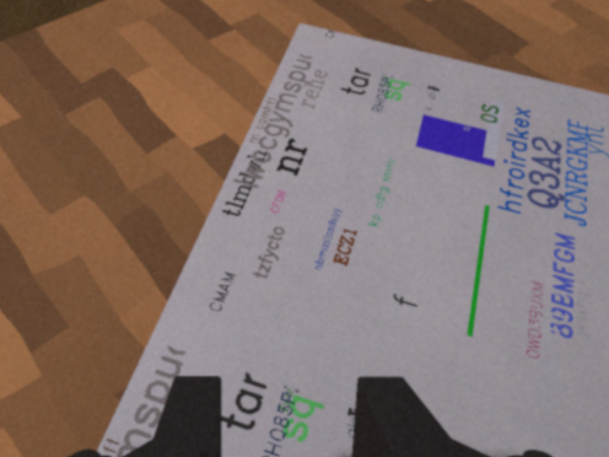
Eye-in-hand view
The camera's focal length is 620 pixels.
What move in the plane perpendicular to the gripper's axis makes the tool tip face the spot at pixel (26, 220) head-on? I need it in centimetres. A rough figure will do.

Slide 8 centimeters to the left and 2 centimeters up.

What's the z-distance of the spot at pixel (278, 160) from the camera? I need it in centimetres. A rough figure will do.

It's about 24 centimeters away.

fingertips to the spot at pixel (269, 80), forward component along the gripper's pointing direction only? I need it in centimetres. A rough figure will do.

16 centimeters forward.

Would the hand remain short of the spot at pixel (26, 220) following a 30 centimeters forward move along its axis?

No

